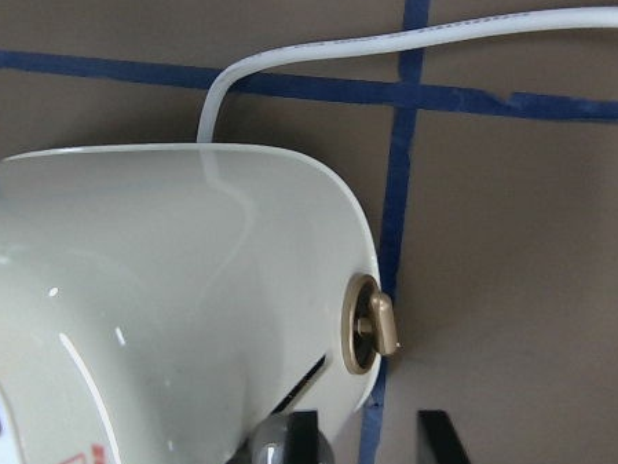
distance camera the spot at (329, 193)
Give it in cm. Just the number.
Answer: 25.3
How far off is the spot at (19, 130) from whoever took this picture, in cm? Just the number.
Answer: 34.9
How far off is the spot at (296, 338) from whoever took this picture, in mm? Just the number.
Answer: 202
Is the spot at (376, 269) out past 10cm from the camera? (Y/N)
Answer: Y
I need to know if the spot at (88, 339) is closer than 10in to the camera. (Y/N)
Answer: Y
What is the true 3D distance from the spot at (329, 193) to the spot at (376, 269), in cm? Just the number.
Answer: 3.8
